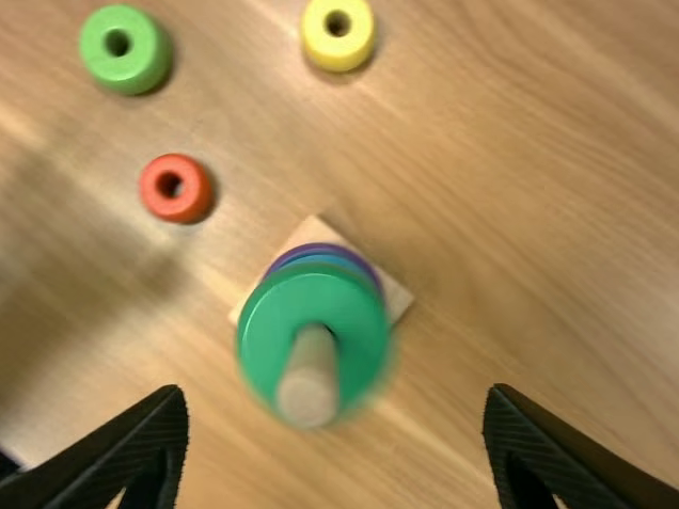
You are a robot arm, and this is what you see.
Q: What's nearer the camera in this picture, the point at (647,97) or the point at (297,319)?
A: The point at (297,319)
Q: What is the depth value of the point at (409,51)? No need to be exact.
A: 28 centimetres
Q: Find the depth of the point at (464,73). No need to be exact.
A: 28 centimetres
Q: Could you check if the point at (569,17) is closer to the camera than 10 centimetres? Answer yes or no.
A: No
